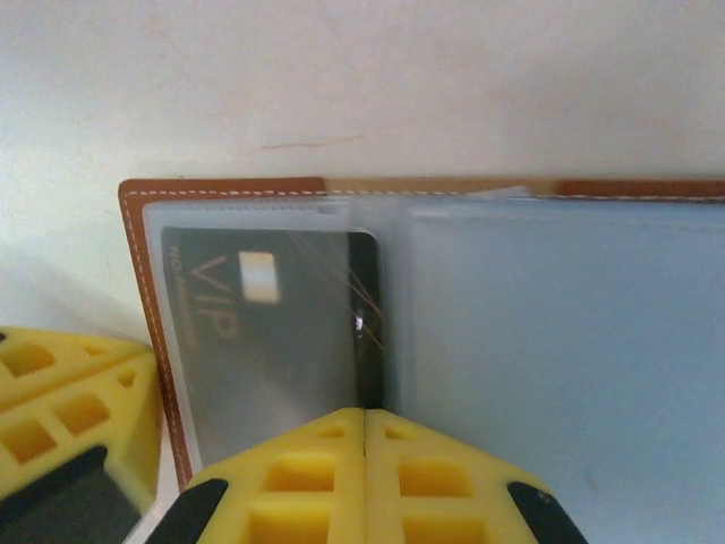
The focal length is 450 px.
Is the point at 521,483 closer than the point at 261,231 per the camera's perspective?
Yes

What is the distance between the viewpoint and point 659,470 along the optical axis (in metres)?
0.082

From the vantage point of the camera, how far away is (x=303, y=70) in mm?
89

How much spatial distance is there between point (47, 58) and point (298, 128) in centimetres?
7.8

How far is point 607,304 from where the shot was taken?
2.99 inches

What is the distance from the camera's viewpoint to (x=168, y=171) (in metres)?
0.111

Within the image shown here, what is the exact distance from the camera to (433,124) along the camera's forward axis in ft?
0.269

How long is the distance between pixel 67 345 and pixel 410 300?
97mm

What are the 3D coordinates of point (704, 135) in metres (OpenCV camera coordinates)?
(0.052, -0.021, 0.067)

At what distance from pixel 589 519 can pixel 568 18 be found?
0.304 feet

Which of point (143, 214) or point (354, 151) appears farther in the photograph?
point (143, 214)

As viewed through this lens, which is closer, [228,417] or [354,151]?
[354,151]

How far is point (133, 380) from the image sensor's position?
11.9 cm

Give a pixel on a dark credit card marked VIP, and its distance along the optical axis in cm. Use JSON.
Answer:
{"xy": [273, 329], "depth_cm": 10.4}

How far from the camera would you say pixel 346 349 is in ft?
0.319

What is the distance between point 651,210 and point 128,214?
0.118 meters

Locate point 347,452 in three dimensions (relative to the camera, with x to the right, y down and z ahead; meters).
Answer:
(-0.002, 0.029, 0.072)

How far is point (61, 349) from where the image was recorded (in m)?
0.120
